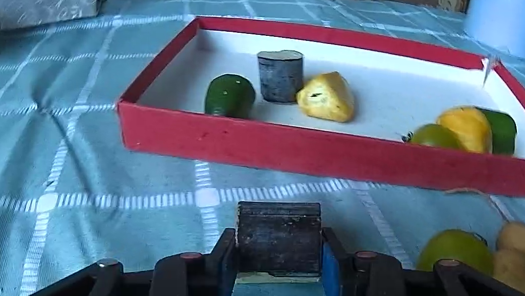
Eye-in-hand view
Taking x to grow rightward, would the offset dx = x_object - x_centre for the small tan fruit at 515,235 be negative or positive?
positive
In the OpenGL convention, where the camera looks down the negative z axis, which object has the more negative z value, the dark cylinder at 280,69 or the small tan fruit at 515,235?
the dark cylinder
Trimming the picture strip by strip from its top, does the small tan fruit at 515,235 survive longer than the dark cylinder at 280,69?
yes
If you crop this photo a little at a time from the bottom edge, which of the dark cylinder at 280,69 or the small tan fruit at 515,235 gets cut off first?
the small tan fruit
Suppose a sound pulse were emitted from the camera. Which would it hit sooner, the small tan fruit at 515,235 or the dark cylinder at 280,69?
the small tan fruit
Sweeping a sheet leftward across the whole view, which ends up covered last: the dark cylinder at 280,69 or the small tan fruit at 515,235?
the dark cylinder
